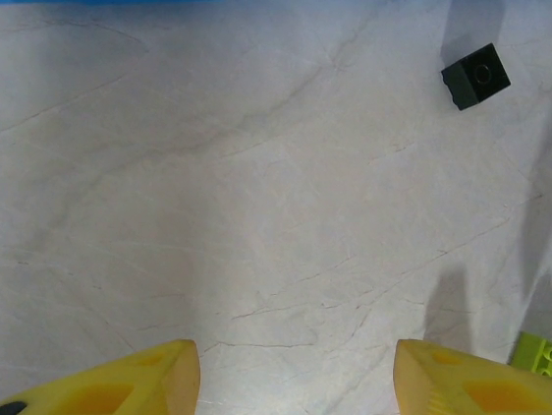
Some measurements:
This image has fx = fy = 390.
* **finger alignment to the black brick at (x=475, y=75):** 12.2 cm to the right, 4.4 cm up
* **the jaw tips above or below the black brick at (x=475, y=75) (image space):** below
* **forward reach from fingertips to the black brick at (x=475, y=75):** 20.3 cm
